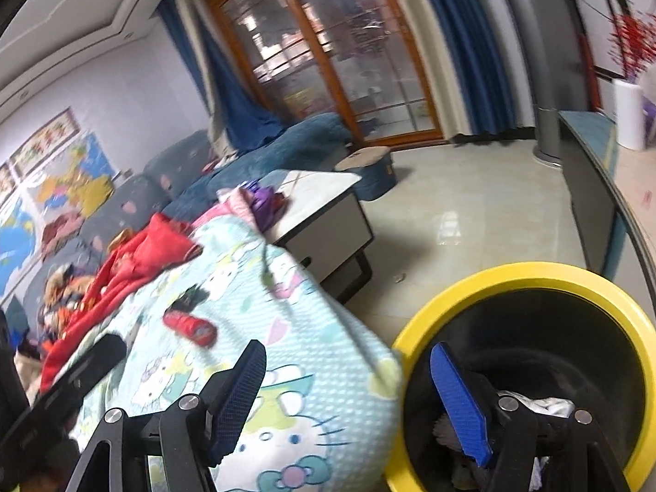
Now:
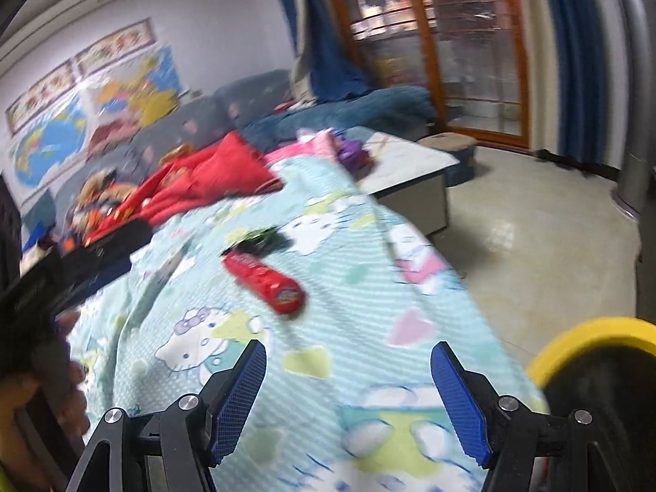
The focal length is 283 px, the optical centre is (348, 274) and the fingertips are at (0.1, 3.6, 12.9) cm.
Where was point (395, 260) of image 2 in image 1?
[274, 284]
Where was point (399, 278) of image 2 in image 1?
[273, 297]
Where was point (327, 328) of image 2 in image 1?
[228, 346]
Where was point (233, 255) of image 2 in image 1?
[167, 314]
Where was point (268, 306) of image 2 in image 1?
[194, 342]
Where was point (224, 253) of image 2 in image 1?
[164, 314]
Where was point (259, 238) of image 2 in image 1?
[184, 296]
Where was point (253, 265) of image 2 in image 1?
[179, 317]
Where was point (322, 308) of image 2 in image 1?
[225, 334]
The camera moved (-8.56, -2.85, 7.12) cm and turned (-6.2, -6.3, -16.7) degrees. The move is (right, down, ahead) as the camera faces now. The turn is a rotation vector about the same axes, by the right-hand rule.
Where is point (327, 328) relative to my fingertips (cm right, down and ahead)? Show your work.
In image 1: (228, 346)
Lens distortion: too large to triangulate
Estimated depth ≈ 20.3 cm
Right of the camera = (x − centre x) × depth / focal length = (327 − 348) × 20.3 / 283 = -1.5 cm
Down from the camera = (y − centre y) × depth / focal length = (328 − 274) × 20.3 / 283 = 3.9 cm
Offset = (right, down, depth) − fingertips = (-1.5, 3.9, 20.3) − (0.1, 3.6, 12.9) = (-1.6, 0.3, 7.4) cm
Is that point where the fingertips would close? no
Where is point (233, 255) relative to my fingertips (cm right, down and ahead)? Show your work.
In image 1: (167, 314)
Lens distortion: too large to triangulate
Estimated depth ≈ 26.1 cm
Right of the camera ≈ -11.3 cm
Down from the camera ≈ -1.8 cm
Offset = (right, down, depth) − fingertips = (-11.3, -1.8, 26.1) − (0.1, 3.6, 12.9) = (-11.4, -5.4, 13.2) cm
Is that point where the fingertips would close? no
